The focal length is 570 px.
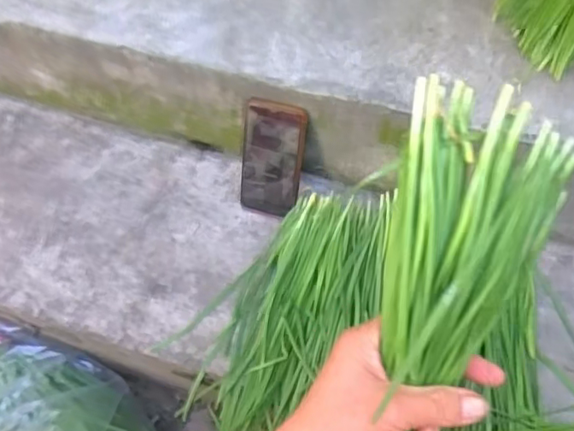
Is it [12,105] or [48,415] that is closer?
[48,415]

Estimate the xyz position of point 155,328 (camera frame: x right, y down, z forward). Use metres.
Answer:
(-0.162, 0.140, 0.706)

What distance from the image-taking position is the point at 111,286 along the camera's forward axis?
742 mm

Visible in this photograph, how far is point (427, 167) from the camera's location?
13.02 inches

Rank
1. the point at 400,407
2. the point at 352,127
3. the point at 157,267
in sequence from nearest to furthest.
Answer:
the point at 400,407
the point at 352,127
the point at 157,267

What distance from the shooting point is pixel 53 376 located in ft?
2.488

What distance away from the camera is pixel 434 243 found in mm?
327

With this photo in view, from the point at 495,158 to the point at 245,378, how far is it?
1.471 ft

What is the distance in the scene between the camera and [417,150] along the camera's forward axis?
0.332 meters

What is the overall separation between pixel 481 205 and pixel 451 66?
360 mm

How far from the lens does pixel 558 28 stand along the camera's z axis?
1.922ft

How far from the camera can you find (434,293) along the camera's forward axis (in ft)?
1.079

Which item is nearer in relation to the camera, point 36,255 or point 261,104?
point 261,104

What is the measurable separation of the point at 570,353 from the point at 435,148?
45.4cm

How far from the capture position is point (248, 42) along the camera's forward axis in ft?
2.237

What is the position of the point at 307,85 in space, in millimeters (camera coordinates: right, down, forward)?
(24, -149, 654)

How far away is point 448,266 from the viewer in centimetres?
33.1

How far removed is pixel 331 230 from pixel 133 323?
272 millimetres

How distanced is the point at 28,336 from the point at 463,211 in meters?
0.698

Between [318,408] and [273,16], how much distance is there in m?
0.509

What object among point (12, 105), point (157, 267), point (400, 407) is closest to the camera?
point (400, 407)

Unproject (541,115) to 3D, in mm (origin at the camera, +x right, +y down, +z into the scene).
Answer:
(265, -104, 596)

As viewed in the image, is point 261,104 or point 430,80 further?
point 261,104
